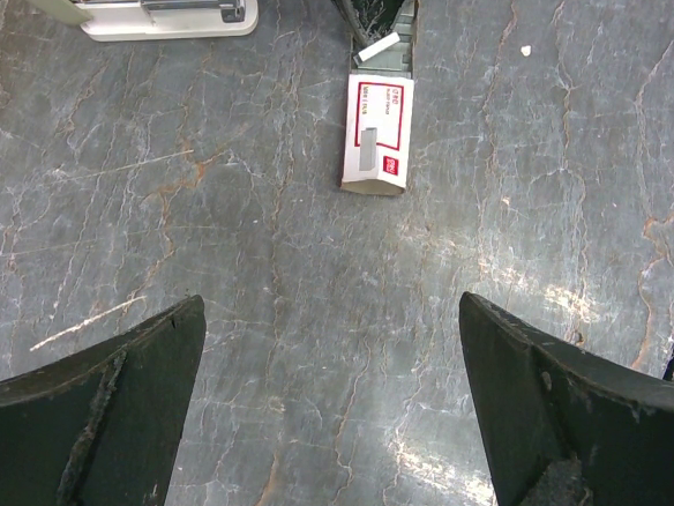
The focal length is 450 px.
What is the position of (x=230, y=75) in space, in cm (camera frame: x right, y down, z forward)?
(-6.5, -10.8, 27.4)

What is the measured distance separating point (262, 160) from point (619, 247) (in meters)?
0.219

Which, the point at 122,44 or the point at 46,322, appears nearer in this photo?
the point at 46,322

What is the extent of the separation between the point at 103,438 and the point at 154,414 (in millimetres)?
24

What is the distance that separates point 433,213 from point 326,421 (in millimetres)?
134

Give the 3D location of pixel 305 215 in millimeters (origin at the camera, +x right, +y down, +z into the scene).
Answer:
(-19, -22, 265)

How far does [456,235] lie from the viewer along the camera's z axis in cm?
26.6

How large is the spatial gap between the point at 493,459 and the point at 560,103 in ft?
0.781

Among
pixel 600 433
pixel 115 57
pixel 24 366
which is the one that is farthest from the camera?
pixel 115 57

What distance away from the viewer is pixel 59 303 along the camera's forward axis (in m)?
0.255

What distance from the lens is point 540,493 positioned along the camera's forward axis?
0.091 m

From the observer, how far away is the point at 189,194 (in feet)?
0.869

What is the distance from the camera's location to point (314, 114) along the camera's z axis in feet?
0.895

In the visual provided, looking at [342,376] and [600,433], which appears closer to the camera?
[600,433]

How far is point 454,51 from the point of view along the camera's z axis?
0.280 m

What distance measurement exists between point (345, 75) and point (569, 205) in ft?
0.514

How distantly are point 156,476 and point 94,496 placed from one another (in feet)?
0.097

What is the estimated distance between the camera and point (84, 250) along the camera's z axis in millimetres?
259

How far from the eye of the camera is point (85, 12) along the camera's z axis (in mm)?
250

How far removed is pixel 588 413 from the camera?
73mm

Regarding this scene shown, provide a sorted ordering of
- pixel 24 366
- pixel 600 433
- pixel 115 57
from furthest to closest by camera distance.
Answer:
pixel 115 57 > pixel 24 366 > pixel 600 433

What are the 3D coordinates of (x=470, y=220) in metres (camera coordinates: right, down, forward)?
(0.079, -0.019, 0.268)

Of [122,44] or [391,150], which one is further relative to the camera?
[122,44]
